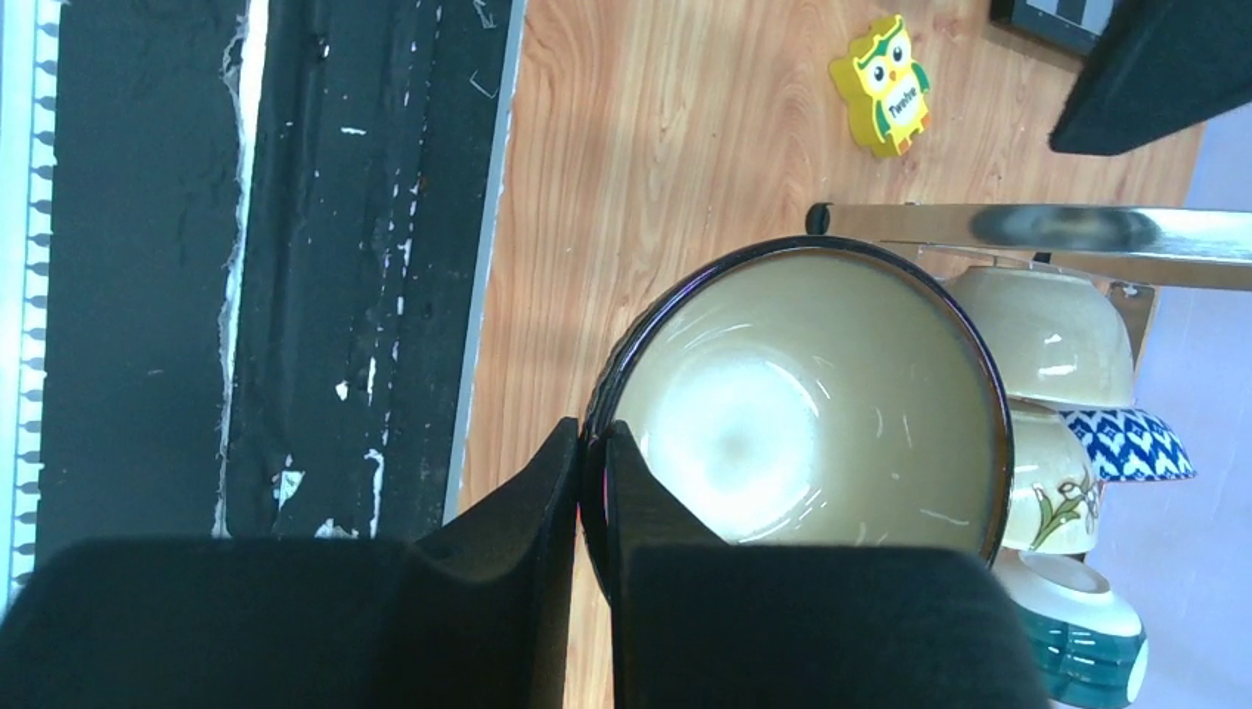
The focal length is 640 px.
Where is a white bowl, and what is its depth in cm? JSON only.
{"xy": [1046, 318], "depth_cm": 30.8}
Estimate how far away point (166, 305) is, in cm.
22.5
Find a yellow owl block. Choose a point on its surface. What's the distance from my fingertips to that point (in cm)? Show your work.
Where the fingertips would meet: pixel (594, 434), depth ≈ 14.9 cm
Yellow owl block: pixel (880, 77), depth ≈ 36.1 cm
Forward = object depth − fingertip depth = 36.1 − 14.9 = 21.2 cm
Right of the fingertips ≈ 15.5 cm
Down from the fingertips ≈ -17.6 cm
Distance = √(forward² + right² + down²) = √(21.2² + 15.5² + (-17.6)²) = 31.6 cm
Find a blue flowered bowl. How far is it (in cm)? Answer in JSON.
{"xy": [1136, 451], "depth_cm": 37.2}
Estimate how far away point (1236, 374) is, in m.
0.59
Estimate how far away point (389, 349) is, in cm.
27.1
